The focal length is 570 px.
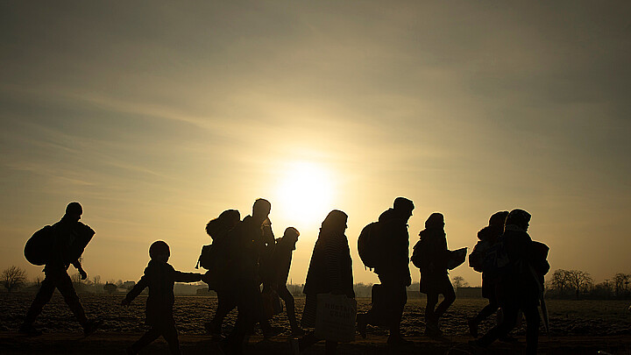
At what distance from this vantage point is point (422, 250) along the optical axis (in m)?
12.0

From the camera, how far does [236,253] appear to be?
9117 millimetres

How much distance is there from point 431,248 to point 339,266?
3320 millimetres

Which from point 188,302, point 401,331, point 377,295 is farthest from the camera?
point 188,302

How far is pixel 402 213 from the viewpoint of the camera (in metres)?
11.0

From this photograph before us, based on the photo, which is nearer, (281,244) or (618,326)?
(281,244)

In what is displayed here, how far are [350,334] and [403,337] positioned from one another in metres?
3.08

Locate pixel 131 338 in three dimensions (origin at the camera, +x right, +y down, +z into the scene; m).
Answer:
(-3.51, 3.06, 10.83)

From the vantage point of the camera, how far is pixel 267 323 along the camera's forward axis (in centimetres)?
1035

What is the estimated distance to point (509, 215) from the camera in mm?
9586

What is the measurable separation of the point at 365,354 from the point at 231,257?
3.07 m

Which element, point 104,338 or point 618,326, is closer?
point 104,338

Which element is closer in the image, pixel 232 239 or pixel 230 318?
pixel 232 239

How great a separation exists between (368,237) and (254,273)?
277 cm

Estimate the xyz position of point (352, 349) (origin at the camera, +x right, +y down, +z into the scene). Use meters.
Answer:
(0.67, 3.10, 10.27)

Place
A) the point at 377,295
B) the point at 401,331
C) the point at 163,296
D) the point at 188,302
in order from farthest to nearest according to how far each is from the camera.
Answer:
the point at 188,302
the point at 401,331
the point at 377,295
the point at 163,296

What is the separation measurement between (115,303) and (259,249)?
1504 centimetres

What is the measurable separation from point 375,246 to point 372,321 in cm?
140

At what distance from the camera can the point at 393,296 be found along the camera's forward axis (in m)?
10.7

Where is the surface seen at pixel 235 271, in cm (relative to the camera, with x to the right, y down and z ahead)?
(-127, 149, 905)

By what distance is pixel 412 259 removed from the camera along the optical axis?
1222 centimetres

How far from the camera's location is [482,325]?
16031 millimetres

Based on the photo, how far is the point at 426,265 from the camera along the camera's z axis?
11883 millimetres
